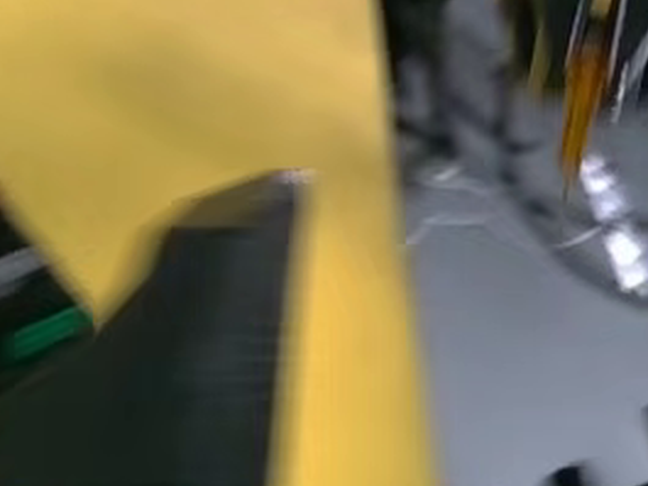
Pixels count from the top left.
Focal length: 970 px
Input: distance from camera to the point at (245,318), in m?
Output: 0.076
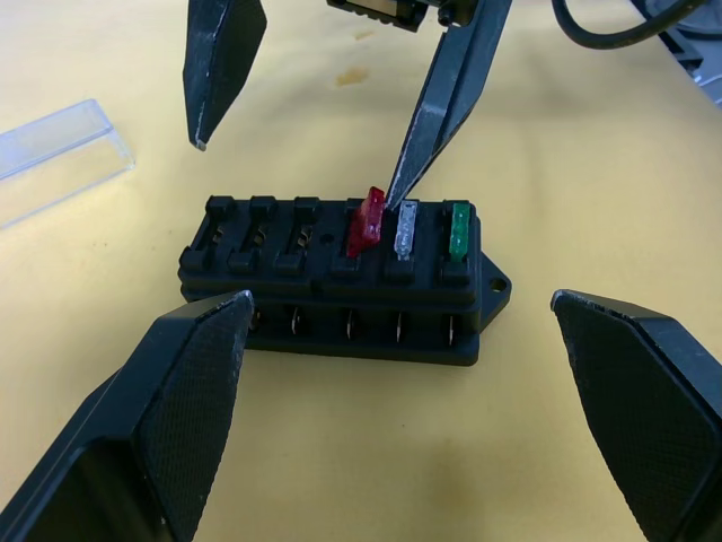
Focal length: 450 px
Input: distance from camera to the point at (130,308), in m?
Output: 0.165
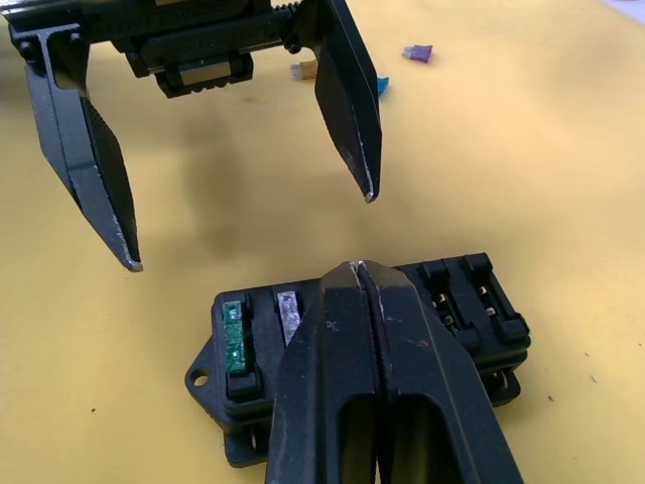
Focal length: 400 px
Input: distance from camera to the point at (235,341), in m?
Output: 0.108
